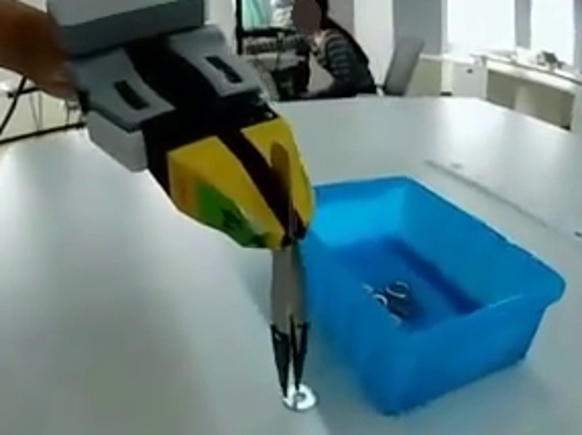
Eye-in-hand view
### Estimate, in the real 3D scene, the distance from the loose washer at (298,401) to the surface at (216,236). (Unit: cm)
18.2

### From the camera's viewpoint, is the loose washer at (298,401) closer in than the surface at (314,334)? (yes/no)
Yes.

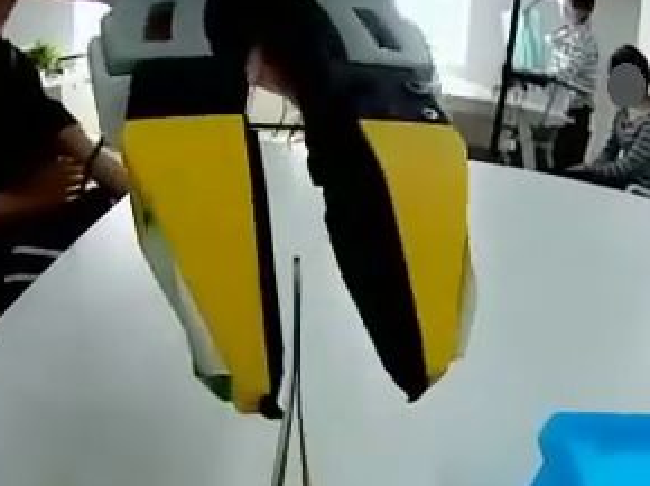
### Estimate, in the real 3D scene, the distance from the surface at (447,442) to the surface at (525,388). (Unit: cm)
6.5

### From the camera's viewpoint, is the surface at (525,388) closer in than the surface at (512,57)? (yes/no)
Yes.

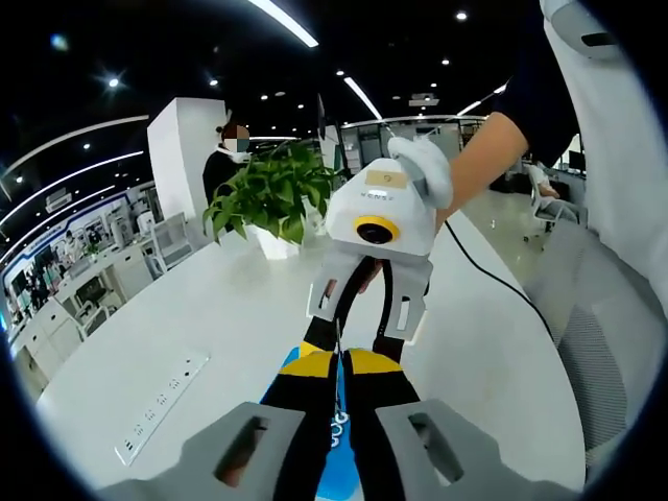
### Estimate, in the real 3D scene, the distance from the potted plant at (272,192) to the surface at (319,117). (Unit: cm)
146.5

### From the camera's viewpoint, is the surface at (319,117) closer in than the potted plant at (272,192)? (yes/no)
No.

